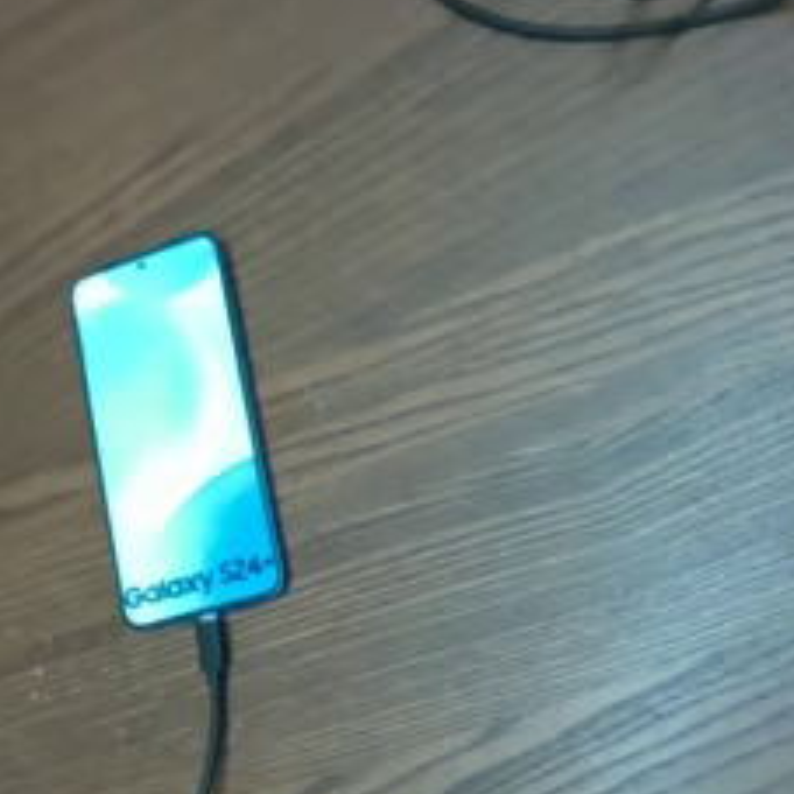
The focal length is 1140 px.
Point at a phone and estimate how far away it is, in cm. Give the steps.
Location: (190, 515)
Opposite edges: (142, 255), (209, 613)
Span in pixels = √((209 − 142)² + (613 − 255)²) = 364 px
True span ≈ 15.8 cm
Distance from the camera = focal length × true span / span in pixels = 1140 × 15.8 / 364 = 49.5 cm
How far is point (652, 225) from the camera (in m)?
0.43
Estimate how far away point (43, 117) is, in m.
0.52
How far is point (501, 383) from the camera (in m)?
0.44
